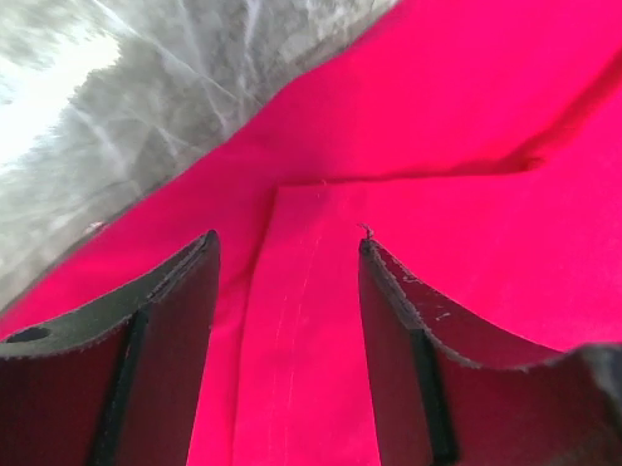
The camera depth at the red cloth at (514, 128) is twenty-one centimetres.
The sideways correction needed to align the end effector with the red cloth at (514, 128) is nine centimetres to the right.
